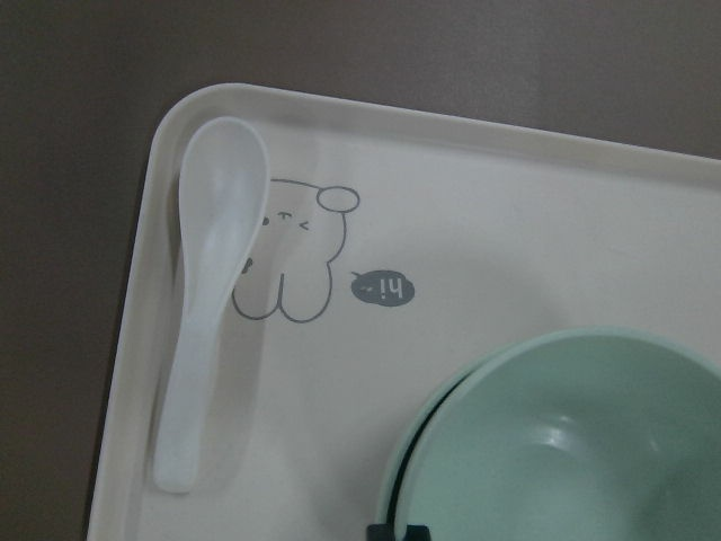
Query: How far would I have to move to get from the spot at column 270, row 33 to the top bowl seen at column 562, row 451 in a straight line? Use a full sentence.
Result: A string stretched from the spot at column 270, row 33 to the top bowl seen at column 562, row 451 would measure 8.8 inches.
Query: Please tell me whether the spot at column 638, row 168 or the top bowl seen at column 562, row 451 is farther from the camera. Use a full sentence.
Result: Of the spot at column 638, row 168 and the top bowl seen at column 562, row 451, the one sitting further away is the spot at column 638, row 168.
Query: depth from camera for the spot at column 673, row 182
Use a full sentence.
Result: The distance between the lens and the spot at column 673, row 182 is 10.4 inches.
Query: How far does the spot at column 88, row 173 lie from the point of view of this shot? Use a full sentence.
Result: The distance between the lens and the spot at column 88, row 173 is 8.8 inches.
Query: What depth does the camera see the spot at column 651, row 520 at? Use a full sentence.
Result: The z-distance from the camera to the spot at column 651, row 520 is 7.9 inches.
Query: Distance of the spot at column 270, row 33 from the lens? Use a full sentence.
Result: Along the camera's viewing axis, the spot at column 270, row 33 is 9.6 inches out.
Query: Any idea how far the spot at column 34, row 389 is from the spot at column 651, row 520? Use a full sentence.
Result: The 3D distance between the spot at column 34, row 389 and the spot at column 651, row 520 comes to 9.7 inches.
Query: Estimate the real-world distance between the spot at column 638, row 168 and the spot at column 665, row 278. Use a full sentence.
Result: Measured point to point, the spot at column 638, row 168 and the spot at column 665, row 278 are 2.2 inches apart.
